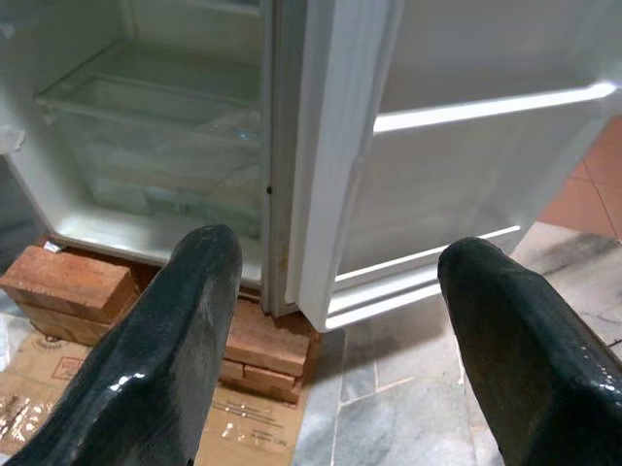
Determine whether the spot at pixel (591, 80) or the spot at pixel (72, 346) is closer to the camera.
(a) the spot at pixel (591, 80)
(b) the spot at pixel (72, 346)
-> (a) the spot at pixel (591, 80)
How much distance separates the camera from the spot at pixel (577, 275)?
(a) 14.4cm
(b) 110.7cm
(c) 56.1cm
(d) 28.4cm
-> (b) 110.7cm
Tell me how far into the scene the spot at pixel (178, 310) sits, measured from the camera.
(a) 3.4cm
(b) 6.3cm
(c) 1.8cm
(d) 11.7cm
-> (b) 6.3cm
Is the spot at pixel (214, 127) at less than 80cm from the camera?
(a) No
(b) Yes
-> (b) Yes
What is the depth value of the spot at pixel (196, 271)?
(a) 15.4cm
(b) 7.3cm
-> (b) 7.3cm
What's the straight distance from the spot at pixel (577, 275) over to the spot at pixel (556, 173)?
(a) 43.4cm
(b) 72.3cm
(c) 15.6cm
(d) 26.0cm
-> (b) 72.3cm
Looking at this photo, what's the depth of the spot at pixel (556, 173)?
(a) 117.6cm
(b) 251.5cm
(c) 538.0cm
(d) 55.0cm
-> (d) 55.0cm
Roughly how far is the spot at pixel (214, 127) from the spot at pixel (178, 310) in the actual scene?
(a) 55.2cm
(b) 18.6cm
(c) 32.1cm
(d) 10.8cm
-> (a) 55.2cm
